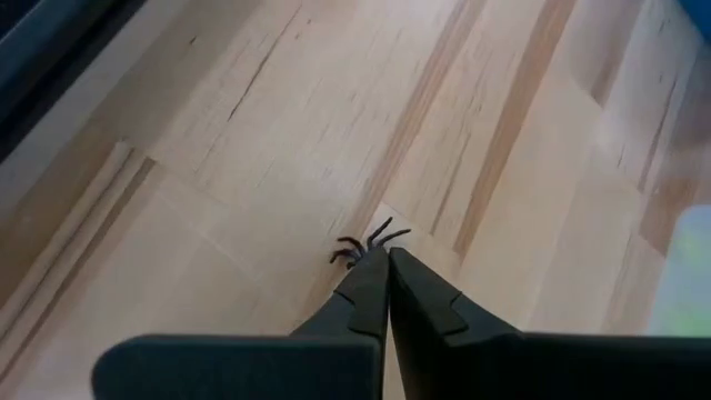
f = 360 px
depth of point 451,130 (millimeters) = 146
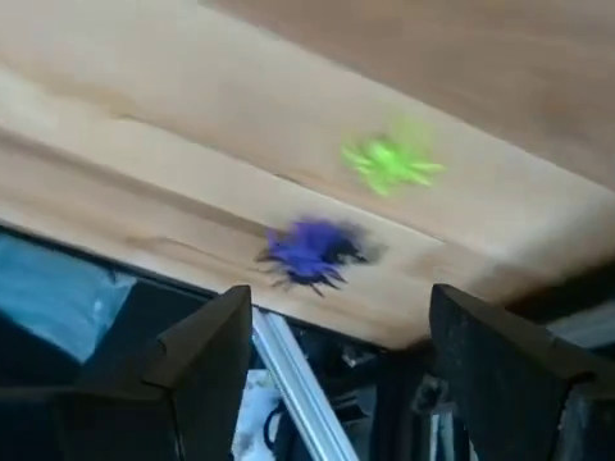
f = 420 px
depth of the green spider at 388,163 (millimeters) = 130
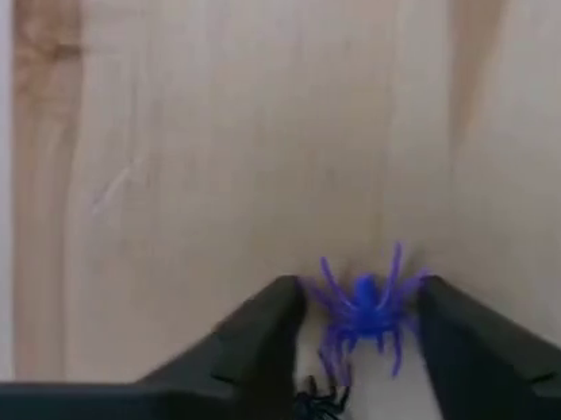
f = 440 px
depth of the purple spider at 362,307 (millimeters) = 96
